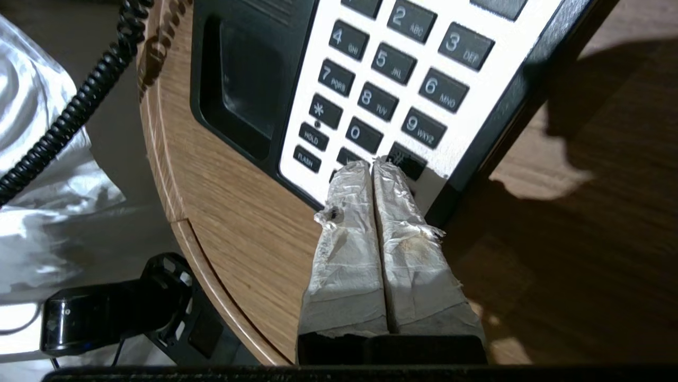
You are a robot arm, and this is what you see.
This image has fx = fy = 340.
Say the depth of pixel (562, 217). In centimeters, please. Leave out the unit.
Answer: 14.7
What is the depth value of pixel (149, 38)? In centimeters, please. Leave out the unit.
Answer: 23.8
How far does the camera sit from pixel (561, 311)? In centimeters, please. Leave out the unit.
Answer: 15.8
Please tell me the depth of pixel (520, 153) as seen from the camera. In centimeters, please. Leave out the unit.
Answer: 14.8
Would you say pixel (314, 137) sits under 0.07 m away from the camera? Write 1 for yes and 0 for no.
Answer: 0
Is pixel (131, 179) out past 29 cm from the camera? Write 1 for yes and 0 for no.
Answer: 1
